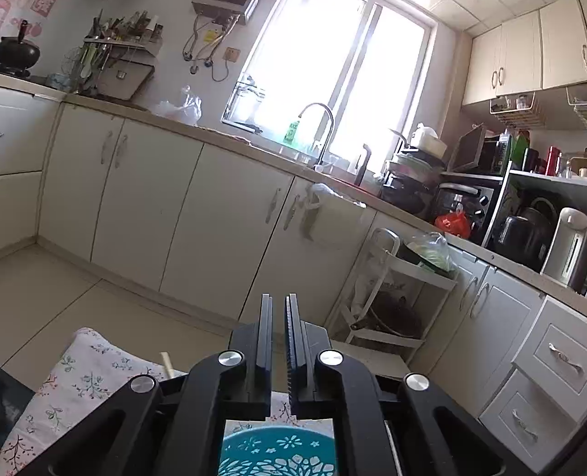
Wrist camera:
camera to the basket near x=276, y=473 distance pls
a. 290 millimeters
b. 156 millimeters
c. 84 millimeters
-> b.
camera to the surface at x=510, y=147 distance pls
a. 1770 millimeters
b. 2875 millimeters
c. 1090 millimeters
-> c.
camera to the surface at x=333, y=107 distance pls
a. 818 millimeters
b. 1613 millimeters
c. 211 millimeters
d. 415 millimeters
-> b.
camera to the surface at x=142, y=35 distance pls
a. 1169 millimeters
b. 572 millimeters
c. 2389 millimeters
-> a.
